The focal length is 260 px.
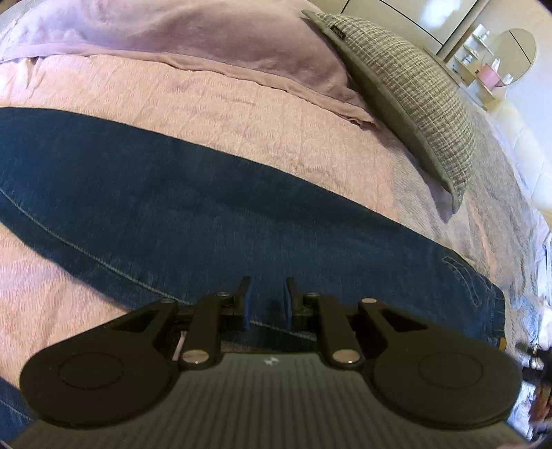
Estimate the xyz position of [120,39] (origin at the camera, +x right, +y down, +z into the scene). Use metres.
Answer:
(-0.237, -0.285, 0.261)

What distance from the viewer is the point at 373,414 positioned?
0.040 meters

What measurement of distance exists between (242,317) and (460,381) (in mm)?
78

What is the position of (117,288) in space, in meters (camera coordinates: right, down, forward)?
(-0.116, 0.048, 0.160)

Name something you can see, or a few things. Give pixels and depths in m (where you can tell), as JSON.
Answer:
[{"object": "grey woven cushion", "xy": [417, 103], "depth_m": 0.301}, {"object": "round mirror", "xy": [516, 51]}, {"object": "lilac pillow", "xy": [179, 37], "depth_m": 0.284}, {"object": "jeans", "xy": [193, 193]}]

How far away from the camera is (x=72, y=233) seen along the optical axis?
16.2cm

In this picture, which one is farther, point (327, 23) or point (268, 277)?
point (327, 23)

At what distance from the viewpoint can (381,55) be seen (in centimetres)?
29.7

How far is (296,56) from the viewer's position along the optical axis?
325mm

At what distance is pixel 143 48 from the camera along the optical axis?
0.284 metres

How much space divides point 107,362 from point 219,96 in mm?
316

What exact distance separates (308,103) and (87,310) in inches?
14.52

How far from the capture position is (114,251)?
0.552 ft

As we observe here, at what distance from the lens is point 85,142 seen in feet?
0.655

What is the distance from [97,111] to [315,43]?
1.055 feet

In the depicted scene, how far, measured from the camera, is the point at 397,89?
0.310m

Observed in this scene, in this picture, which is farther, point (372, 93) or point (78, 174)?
point (372, 93)

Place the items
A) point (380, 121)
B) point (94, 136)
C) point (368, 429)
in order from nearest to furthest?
point (368, 429) → point (94, 136) → point (380, 121)
